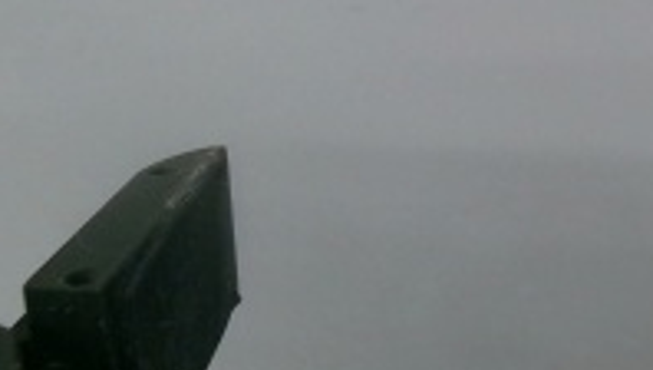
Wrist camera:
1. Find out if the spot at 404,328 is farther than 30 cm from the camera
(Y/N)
N
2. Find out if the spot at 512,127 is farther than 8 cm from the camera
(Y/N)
Y
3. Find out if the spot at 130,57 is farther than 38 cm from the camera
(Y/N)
N
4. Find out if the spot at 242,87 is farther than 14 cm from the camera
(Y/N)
Y
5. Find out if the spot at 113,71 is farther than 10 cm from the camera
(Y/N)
Y
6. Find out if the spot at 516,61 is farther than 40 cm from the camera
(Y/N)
N
